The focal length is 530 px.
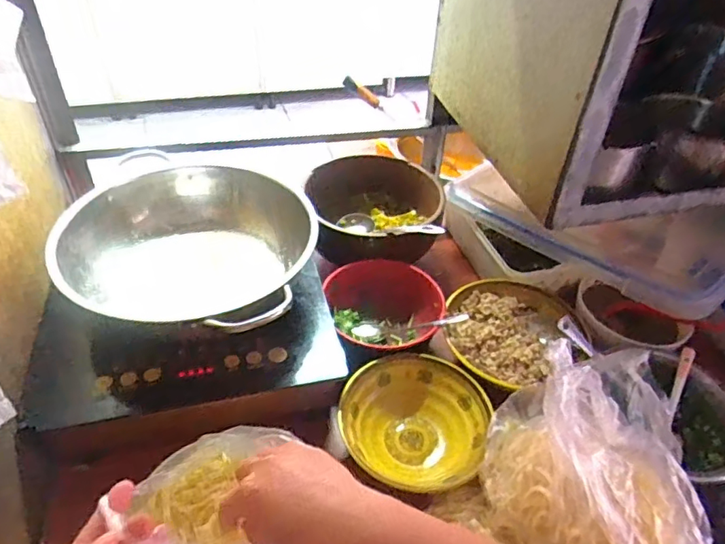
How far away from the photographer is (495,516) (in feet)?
1.660

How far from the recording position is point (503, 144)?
2.085 feet

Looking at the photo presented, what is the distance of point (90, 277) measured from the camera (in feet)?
2.077

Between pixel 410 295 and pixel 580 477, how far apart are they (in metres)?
0.365

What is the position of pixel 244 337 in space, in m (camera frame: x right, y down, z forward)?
(-0.136, 0.076, 0.611)

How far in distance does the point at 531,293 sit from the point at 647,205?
0.599ft

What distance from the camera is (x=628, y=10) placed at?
43.1 cm

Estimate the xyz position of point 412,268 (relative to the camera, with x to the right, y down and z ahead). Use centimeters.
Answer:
(7.0, -0.4, 75.1)

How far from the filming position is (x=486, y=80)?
66.4 cm

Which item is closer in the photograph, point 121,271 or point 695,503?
point 695,503

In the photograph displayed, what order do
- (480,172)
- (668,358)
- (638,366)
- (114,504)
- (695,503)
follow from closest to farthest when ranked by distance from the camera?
(114,504)
(695,503)
(638,366)
(668,358)
(480,172)

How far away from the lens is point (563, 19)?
1.655ft

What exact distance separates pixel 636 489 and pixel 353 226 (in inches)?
19.93

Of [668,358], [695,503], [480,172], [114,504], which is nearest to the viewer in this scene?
[114,504]

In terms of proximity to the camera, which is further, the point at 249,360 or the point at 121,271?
the point at 121,271

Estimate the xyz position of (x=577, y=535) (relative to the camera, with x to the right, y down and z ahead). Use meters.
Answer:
(0.181, 0.223, 0.448)

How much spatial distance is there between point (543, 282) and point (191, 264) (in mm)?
479

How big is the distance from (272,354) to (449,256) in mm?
367

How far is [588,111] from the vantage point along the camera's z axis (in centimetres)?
49.1

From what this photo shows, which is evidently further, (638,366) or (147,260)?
(147,260)

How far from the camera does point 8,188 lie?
12.89 inches

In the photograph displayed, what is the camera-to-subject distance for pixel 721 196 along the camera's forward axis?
0.628 meters

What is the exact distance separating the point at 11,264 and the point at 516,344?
1.917ft
